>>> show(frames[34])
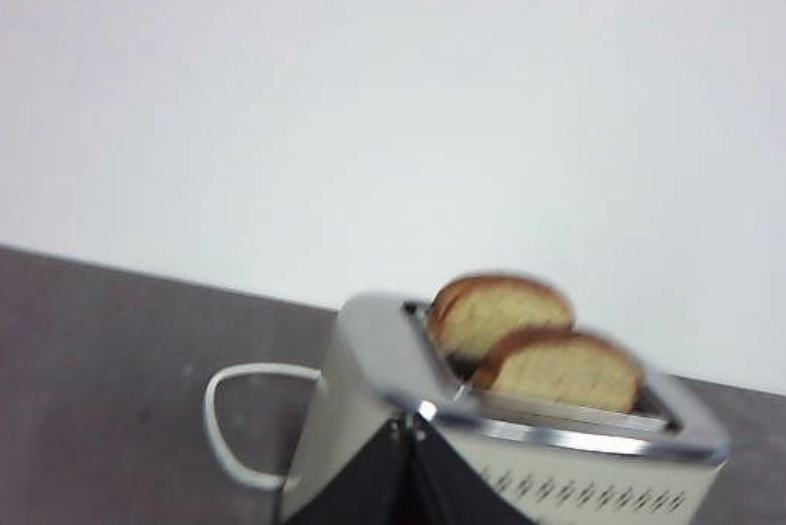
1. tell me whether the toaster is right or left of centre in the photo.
Right
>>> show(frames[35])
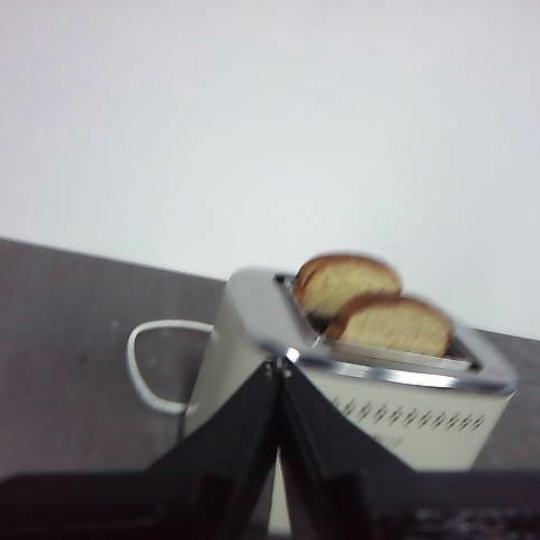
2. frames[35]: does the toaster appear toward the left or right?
Right
